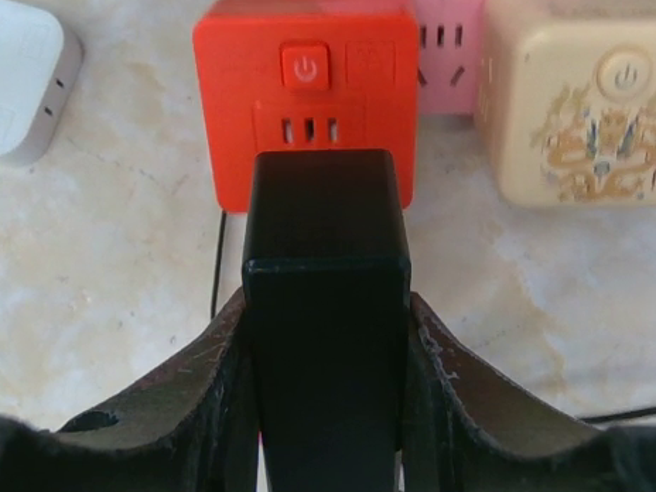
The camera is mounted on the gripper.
distance from the surface at (109, 347) to the surface at (304, 245) is roughly 16.1cm
The distance from the camera to the surface at (358, 303) comes out to 11.3cm.
The direct distance between the surface at (635, 317) and the surface at (58, 334) works out to 22.8cm.
In camera coordinates, the surface at (318, 92) has a depth of 16.2cm.
The surface at (58, 334) has a depth from the camera of 24.9cm.
The distance between the lens and the surface at (109, 347) is 24.7cm.
The surface at (263, 262) is at a depth of 11.1cm.
